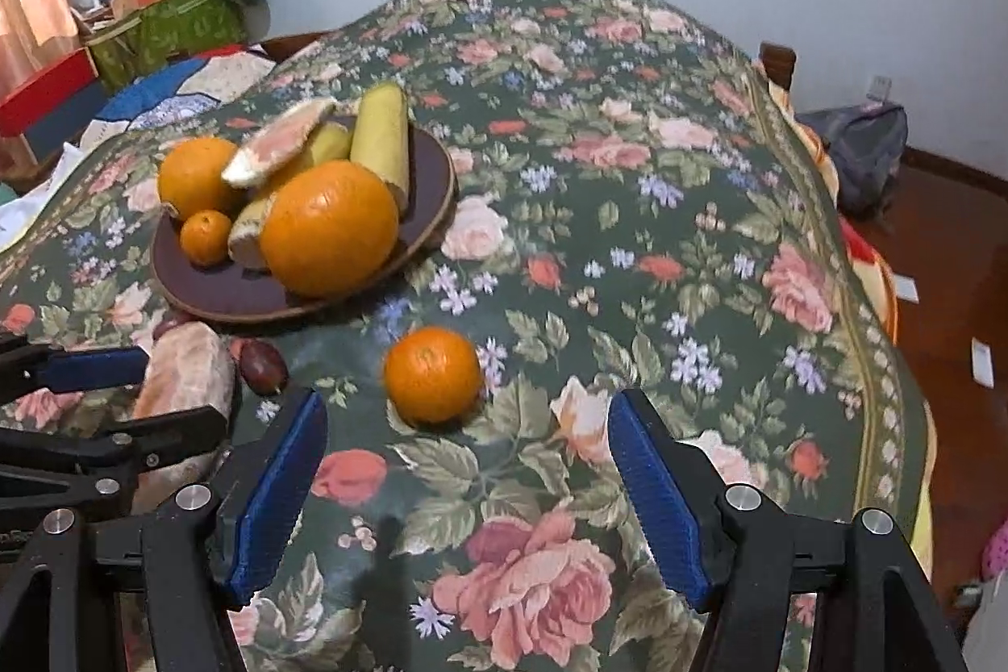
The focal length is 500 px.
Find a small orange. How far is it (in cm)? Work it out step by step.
Position in the image: (431, 368)
Edges: (386, 390), (477, 360)
Size in pixels = sqrt((477 - 386)^2 + (390 - 360)^2) = 96 px
Real size: about 3.6 cm
Depth = focal length * real size / size in pixels = 500 * 3.6 / 96 = 18.8 cm
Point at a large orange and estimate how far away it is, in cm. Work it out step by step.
Position in the image: (328, 233)
Edges: (303, 295), (358, 164)
Size in pixels = sqrt((358 - 303)^2 + (295 - 164)^2) = 142 px
Real size: about 6.3 cm
Depth = focal length * real size / size in pixels = 500 * 6.3 / 142 = 22.2 cm
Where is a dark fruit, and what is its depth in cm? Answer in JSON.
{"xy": [261, 365], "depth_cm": 20.3}
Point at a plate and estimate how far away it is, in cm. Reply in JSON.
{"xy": [226, 291], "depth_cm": 25.2}
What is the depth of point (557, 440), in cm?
18.5
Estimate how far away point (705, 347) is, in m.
0.22
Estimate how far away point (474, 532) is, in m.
0.16
